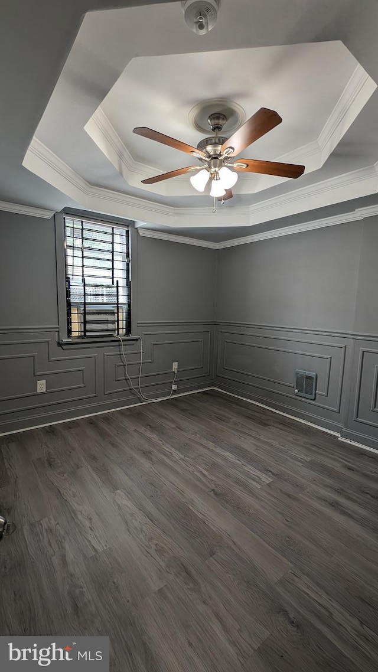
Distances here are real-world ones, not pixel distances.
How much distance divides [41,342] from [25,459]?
115 cm

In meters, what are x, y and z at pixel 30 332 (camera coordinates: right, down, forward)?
(-1.62, -0.03, 2.89)

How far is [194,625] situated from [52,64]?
233 cm

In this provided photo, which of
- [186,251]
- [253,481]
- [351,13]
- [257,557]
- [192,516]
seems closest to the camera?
[351,13]

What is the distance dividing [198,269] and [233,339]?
1162 millimetres

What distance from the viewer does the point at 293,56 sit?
1.42m

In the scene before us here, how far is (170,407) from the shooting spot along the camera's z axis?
366 cm

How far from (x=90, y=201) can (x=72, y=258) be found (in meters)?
0.65

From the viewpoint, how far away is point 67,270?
3.09 m

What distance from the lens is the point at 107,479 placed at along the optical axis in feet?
7.02

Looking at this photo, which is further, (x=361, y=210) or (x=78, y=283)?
(x=78, y=283)

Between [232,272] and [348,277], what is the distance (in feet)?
5.48

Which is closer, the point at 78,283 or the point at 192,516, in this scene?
the point at 192,516

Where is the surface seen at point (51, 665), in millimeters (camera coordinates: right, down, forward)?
(-500, 1202, 1035)

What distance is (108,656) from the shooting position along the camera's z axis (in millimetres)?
1064

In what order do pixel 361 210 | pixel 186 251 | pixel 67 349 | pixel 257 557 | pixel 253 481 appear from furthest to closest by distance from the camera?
1. pixel 186 251
2. pixel 67 349
3. pixel 361 210
4. pixel 253 481
5. pixel 257 557

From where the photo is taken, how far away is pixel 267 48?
4.51ft

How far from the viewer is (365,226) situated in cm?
268

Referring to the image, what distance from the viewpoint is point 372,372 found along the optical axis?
2.68 metres

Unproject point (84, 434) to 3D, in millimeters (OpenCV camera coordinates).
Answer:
(-1049, 989, 2857)

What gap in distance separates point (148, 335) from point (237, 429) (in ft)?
5.39

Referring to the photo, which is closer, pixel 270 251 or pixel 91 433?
pixel 91 433

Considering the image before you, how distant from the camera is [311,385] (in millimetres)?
3217
